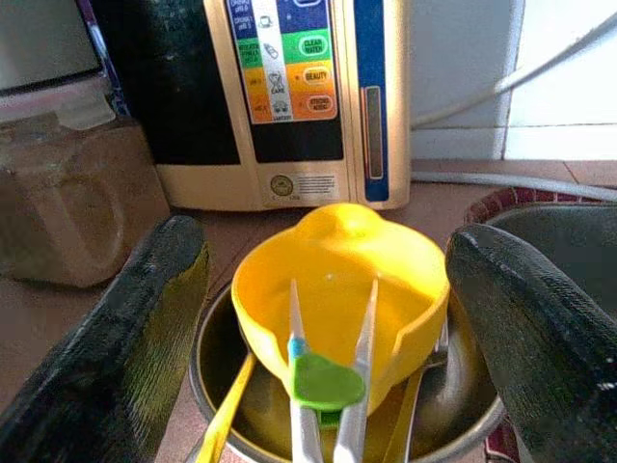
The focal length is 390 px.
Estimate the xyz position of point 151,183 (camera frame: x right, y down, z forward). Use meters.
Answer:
(-0.135, -0.040, 0.328)

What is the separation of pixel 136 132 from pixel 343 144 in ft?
0.538

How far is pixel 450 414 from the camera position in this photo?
171mm

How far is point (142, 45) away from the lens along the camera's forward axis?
0.963ft

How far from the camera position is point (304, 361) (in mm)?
138

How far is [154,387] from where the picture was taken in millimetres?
68

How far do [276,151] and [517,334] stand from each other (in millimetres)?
258

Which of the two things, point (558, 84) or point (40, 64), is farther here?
point (558, 84)

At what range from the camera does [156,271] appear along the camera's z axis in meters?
0.074

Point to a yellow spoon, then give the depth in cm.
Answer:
[227, 417], 16.3 cm

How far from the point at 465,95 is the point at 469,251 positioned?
36.8 centimetres

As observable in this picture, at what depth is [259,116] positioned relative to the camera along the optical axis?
297mm

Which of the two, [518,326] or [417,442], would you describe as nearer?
[518,326]

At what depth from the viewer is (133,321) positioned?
6.3 centimetres

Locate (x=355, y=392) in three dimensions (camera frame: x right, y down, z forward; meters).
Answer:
(0.014, 0.051, 0.125)

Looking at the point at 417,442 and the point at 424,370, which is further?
the point at 424,370

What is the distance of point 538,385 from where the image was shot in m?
0.069

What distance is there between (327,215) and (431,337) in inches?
4.22
